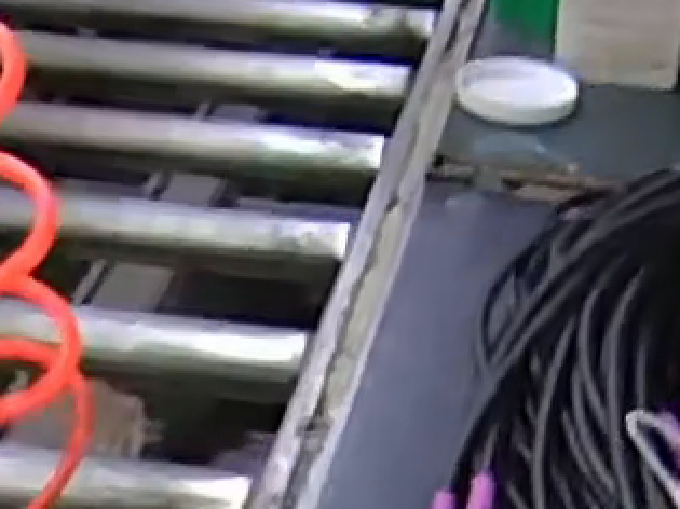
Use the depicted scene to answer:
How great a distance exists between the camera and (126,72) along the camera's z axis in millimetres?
1366

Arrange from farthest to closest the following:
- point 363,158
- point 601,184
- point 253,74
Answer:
point 253,74
point 363,158
point 601,184

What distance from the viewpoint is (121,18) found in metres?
1.453

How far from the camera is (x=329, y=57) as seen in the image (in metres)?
1.347

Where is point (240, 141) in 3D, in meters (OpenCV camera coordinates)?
(-0.084, -0.097, 1.202)

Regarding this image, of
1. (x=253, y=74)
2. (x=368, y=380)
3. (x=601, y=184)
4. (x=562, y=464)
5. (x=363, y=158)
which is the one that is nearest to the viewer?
(x=562, y=464)

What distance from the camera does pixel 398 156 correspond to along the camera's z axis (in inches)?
45.22

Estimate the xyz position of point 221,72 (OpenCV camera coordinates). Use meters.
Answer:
(-0.113, -0.174, 1.351)

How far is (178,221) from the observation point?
1.090 meters

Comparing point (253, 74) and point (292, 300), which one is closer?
point (292, 300)

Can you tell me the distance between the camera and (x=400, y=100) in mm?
1285

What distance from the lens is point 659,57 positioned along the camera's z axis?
46.38 inches

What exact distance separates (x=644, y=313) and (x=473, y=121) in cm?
36.5

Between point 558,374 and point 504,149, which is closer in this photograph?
point 558,374

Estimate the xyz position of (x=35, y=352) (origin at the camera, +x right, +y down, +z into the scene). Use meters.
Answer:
(-0.151, 0.049, 0.706)

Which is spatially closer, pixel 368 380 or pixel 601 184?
pixel 368 380

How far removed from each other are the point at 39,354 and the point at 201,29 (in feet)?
2.511

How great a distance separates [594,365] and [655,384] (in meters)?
0.034

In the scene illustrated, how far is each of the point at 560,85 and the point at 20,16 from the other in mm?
607

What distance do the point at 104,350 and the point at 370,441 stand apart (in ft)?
0.692

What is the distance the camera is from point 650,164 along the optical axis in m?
1.070

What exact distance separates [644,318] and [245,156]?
1.667 ft

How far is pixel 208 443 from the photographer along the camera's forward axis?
1610 millimetres
